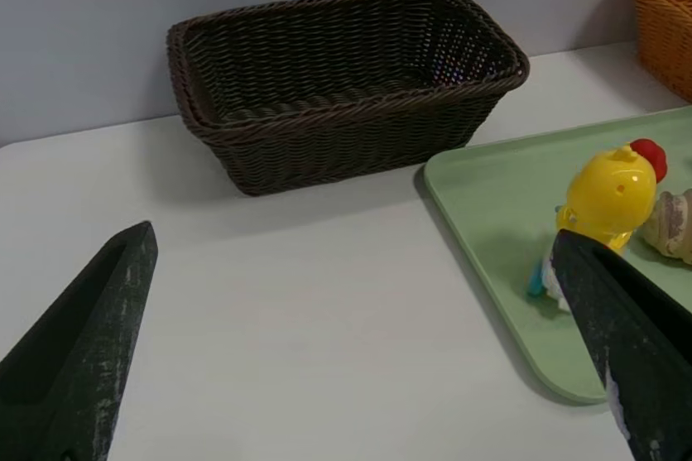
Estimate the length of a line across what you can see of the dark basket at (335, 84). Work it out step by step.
Physical size ≈ 29.3 cm
Opposite edges: (181, 114), (521, 51)
Apparent size = √((521 − 181)² + (114 − 51)²) = 346 px
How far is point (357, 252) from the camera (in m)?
0.446
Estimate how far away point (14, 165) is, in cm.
55.1
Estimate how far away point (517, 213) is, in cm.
46.3
